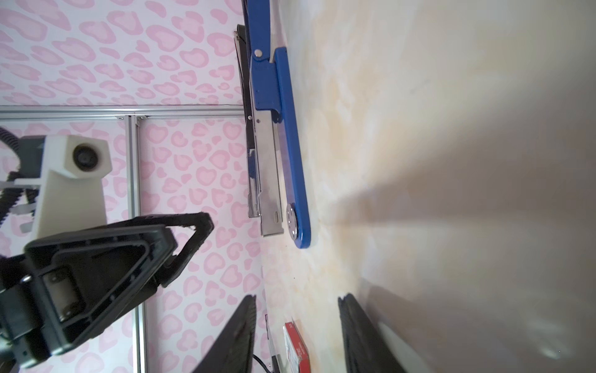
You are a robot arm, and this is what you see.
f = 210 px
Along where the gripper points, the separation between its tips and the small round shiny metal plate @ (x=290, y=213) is 8.3 centimeters.
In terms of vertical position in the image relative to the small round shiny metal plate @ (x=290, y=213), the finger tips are further down.
